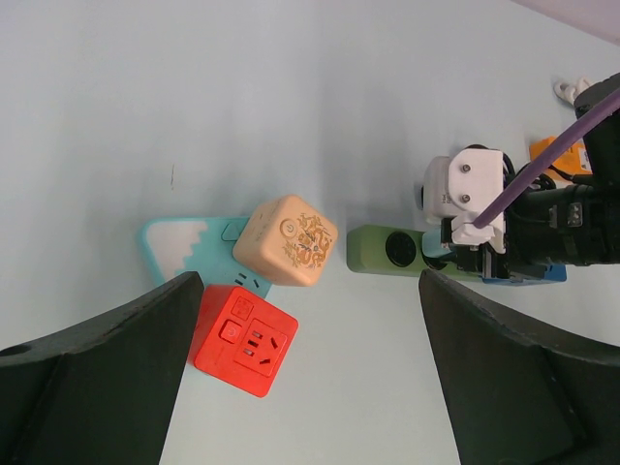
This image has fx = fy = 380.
Quick one: depth of point (275,150)? Tell me briefly. -> Somewhere near 391 millimetres.
What's the camera's distance to point (54,391)? Tell me briefly. -> Roughly 65 millimetres.
Tell me how far into the scene point (438,392) sits, measured from the camera. Tell me briefly. -> Roughly 406 millimetres.
Give me the direct distance from point (324,131) to point (137,173). Tell me briefly. -> Estimated: 198 millimetres.
Point (49,148) from point (54,391), distance? Tell me briefly. -> Just about 317 millimetres.
Depth to point (49,148), please. Answer in a sentence. -> Point (49,148) sits about 311 millimetres away.
